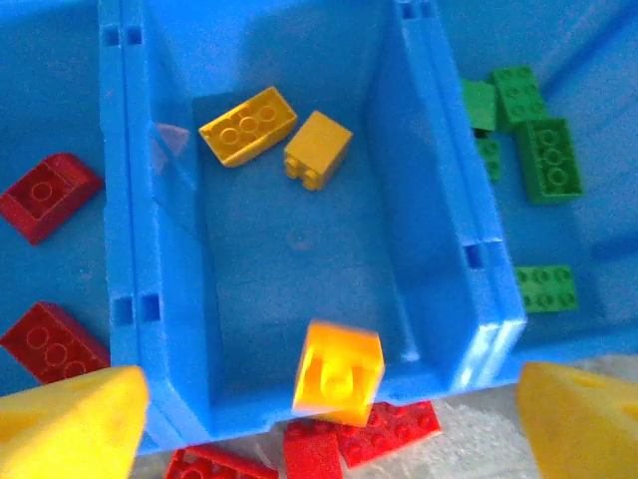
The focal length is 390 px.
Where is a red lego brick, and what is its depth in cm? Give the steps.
Position in the image: (41, 202)
Edge pixels: (13, 225), (83, 165)
Size in pixels = √((83 - 13)² + (225 - 165)²) = 92 px
Actual size ≈ 5.9 cm
Distance from the camera = focal length · actual size / size in pixels = 390 · 5.9 / 92 = 25.0 cm
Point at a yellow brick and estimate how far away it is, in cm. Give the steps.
Position in the image: (317, 149)
Edge pixels: (297, 177), (337, 122)
Size in pixels = √((337 - 297)² + (177 - 122)²) = 68 px
Actual size ≈ 4.8 cm
Distance from the camera = focal length · actual size / size in pixels = 390 · 4.8 / 68 = 27.5 cm
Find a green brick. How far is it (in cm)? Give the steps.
Position in the image: (548, 291)
Edge pixels: (544, 266), (549, 312)
Size in pixels = √((549 - 544)² + (312 - 266)²) = 46 px
Actual size ≈ 3.1 cm
Distance from the camera = focal length · actual size / size in pixels = 390 · 3.1 / 46 = 26.3 cm
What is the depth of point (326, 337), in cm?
16.1
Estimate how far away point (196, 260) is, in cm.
23.1
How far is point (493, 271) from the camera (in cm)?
17.4
